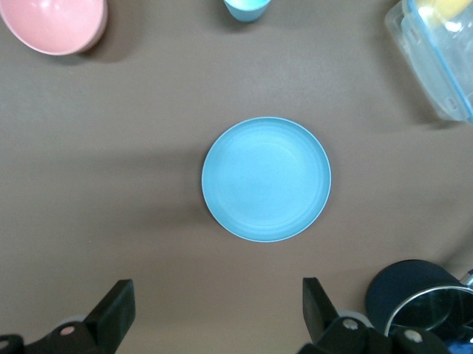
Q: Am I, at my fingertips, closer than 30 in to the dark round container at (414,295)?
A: yes
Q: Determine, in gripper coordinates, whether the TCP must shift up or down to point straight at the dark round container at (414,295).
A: down
